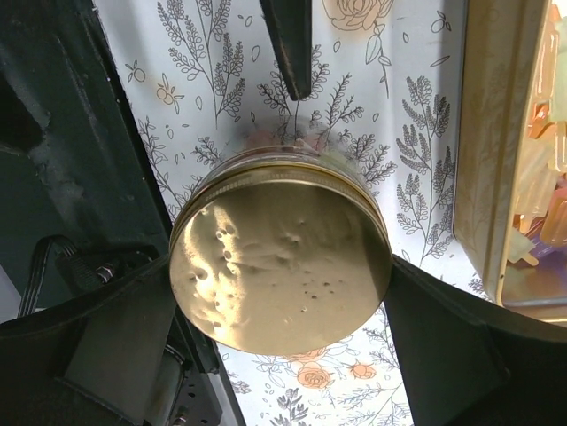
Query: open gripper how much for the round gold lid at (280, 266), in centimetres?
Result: 7.7
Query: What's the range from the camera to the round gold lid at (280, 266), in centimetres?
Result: 12.2
